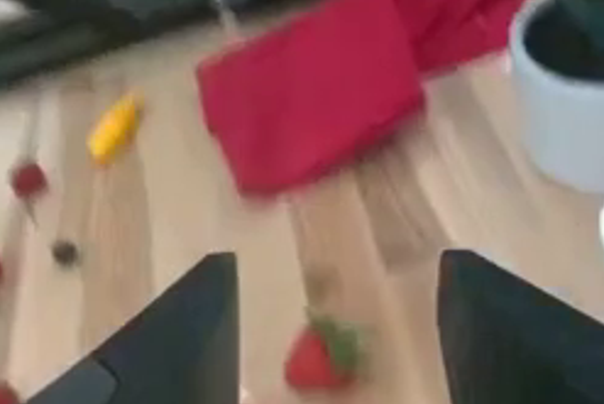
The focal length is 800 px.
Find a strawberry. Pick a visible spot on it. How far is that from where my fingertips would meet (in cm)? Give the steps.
Where the fingertips would meet: at (341, 279), depth ≈ 10.9 cm
Strawberry: at (324, 351), depth ≈ 37.9 cm
Forward = object depth - fingertip depth = 37.9 - 10.9 = 27.0 cm
Right of the fingertips ≈ 1.8 cm
Down from the fingertips ≈ 8.0 cm
Total distance = sqrt(forward^2 + right^2 + down^2) = sqrt(27.0^2 + 1.8^2 + 8.0^2) = 28.2 cm
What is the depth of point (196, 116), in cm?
56.8
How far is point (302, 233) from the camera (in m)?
0.463
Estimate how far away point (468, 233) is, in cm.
42.9
